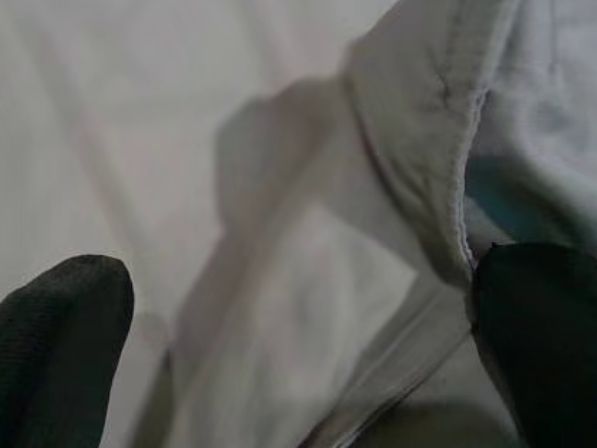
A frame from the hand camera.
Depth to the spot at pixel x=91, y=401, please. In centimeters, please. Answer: 8.2 centimeters
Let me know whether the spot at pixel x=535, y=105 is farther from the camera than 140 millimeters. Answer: No
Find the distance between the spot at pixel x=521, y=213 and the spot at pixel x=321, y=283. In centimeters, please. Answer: 3.4 centimeters
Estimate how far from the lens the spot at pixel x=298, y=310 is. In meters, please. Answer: 0.100 meters
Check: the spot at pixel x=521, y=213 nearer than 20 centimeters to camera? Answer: Yes
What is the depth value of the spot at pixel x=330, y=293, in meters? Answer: 0.100 meters
